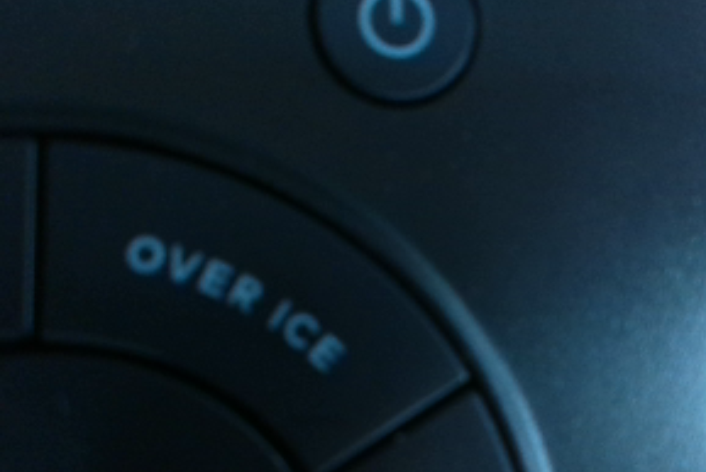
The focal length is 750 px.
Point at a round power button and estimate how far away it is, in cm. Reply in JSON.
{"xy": [394, 23], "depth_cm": 5.5}
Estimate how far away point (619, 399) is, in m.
0.056
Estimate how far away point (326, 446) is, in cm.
5.1
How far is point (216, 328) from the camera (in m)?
0.050
